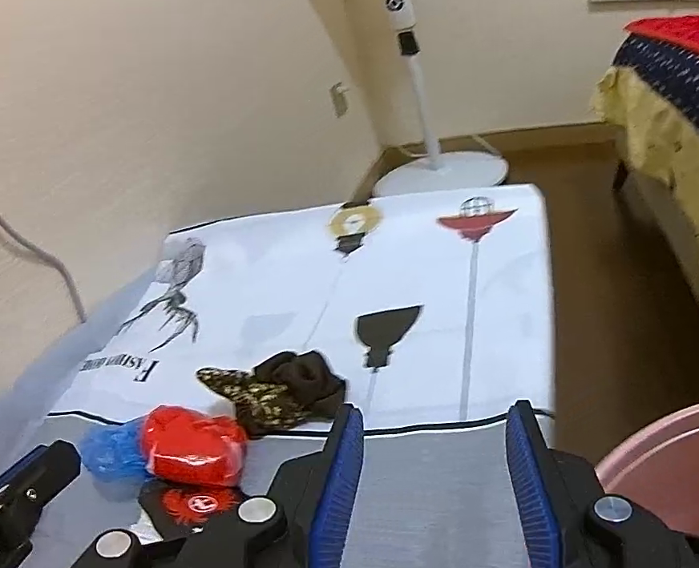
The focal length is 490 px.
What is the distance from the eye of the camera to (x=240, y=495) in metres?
0.285

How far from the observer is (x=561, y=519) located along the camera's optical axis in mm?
71

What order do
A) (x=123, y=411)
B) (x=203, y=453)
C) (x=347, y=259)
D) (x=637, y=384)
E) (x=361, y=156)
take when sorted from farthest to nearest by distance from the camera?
(x=361, y=156) > (x=637, y=384) > (x=347, y=259) > (x=123, y=411) > (x=203, y=453)

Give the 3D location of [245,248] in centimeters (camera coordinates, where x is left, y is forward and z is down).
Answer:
(12.4, 57.8, -4.2)

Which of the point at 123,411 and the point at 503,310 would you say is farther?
the point at 123,411

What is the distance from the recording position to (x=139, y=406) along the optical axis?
40.3 centimetres

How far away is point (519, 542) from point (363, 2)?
4.977 ft

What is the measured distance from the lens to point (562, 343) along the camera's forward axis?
0.806m

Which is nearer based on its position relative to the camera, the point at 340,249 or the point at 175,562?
the point at 175,562

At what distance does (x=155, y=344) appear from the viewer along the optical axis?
0.475m

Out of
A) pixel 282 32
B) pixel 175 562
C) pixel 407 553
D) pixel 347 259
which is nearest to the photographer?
pixel 175 562

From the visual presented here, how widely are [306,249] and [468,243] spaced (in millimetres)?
180

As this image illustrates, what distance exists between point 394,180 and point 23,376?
1.172 metres

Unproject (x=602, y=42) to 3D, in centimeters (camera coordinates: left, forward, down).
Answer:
(-73.4, 122.3, -75.2)

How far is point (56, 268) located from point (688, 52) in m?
0.842

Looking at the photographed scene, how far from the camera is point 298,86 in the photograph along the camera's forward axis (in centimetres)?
108.4

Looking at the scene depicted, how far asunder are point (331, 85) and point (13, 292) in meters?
1.040

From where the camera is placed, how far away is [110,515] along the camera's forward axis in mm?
304

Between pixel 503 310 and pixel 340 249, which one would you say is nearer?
pixel 503 310

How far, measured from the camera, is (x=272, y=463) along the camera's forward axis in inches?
12.03

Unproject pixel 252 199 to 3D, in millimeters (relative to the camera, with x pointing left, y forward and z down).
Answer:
(181, 886, -155)

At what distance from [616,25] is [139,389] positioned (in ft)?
4.984

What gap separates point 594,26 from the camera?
1.203 metres
